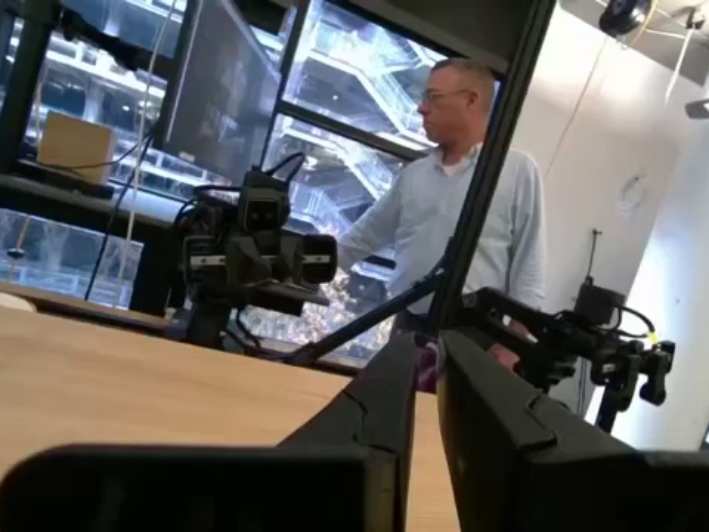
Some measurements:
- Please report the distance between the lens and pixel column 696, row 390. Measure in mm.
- About 2817 mm.
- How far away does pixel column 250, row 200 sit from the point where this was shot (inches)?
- About 23.1 in.
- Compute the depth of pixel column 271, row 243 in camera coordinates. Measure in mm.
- About 595 mm.
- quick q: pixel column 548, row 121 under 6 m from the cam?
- Yep.
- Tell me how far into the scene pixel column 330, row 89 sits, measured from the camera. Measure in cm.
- About 315.7 cm.
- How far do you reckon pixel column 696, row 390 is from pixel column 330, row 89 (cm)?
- About 300.9 cm.
